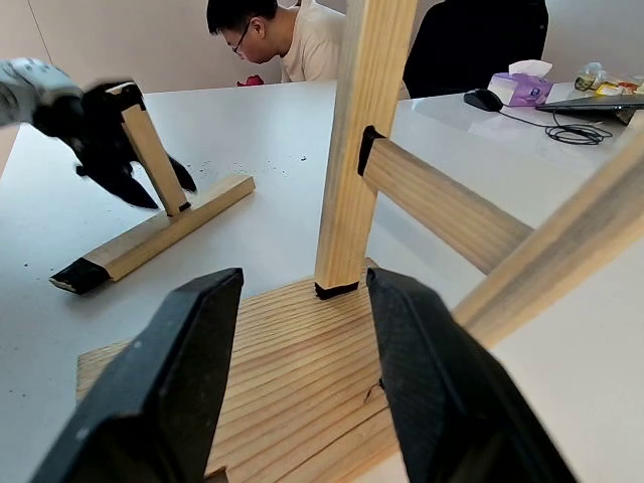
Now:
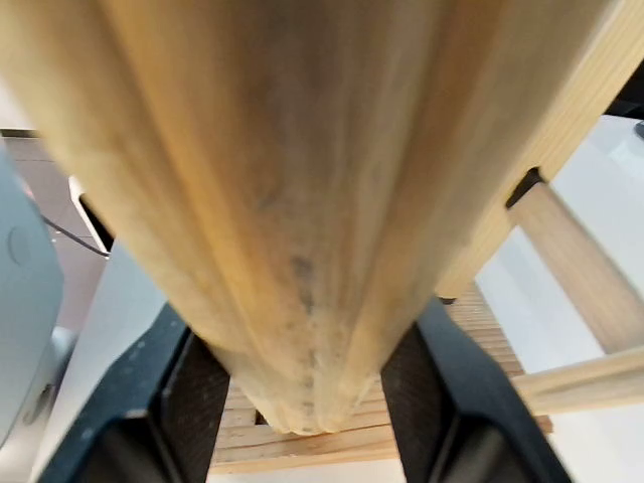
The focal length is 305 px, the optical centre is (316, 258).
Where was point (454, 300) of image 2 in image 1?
[355, 285]
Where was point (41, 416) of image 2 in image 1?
out of view
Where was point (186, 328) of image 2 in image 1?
on the gripper
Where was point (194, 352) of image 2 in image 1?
on the gripper
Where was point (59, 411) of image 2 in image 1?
out of view
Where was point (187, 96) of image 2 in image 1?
out of view
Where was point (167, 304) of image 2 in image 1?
on the gripper
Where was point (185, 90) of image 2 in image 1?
out of view
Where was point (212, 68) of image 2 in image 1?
out of view
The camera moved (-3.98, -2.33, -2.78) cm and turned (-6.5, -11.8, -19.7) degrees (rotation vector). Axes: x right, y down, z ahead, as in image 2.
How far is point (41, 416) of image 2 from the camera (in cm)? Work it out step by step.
Match in image 1: out of view, so can't triangulate
Estimated depth ≈ 19.5 cm
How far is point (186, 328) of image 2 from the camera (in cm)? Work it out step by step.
Match in image 1: it moves with the camera, so can't triangulate
Estimated depth ≈ 6.3 cm
